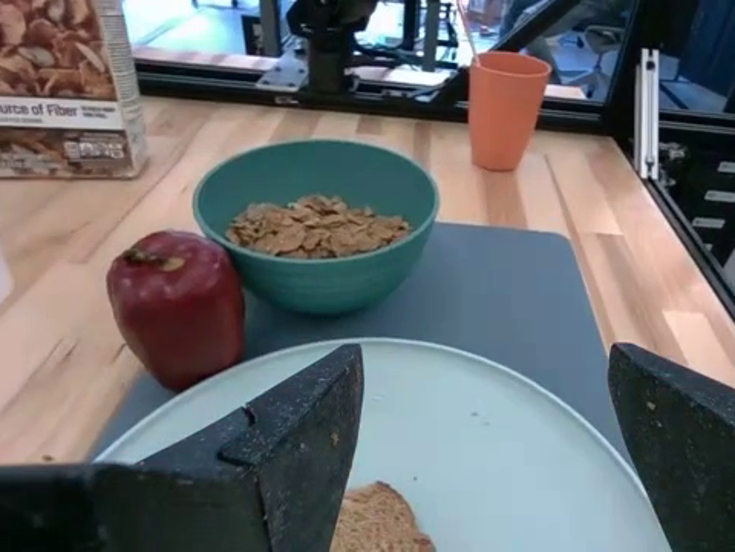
[request] Distance the end effector must still advance to come level with the green bowl at (276, 174)?
1) 3.7 cm 2) 13.8 cm 3) 26.7 cm 4) 7.2 cm
[reply] 3)
[request] If I want the fingers aimed exactly at the brown toast slice at (378, 523), how do I shift them without going forward?
1) 3.7 cm to the left / 11.2 cm down 2) 3.7 cm to the right / 11.2 cm down 3) 3.7 cm to the left / 11.2 cm up 4) 3.7 cm to the right / 11.2 cm up
[reply] 1)
[request] Would moving the gripper 9.8 cm in its pointing direction leave it still before the brown toast slice at (378, 523)?
1) Yes 2) No
[reply] 2)
[request] how much do i slide the jaws over and up or down so they're lined up on the green bowl at (276, 174)
1) 13.2 cm to the left / 0.6 cm up 2) 13.2 cm to the right / 0.6 cm up
[reply] 1)
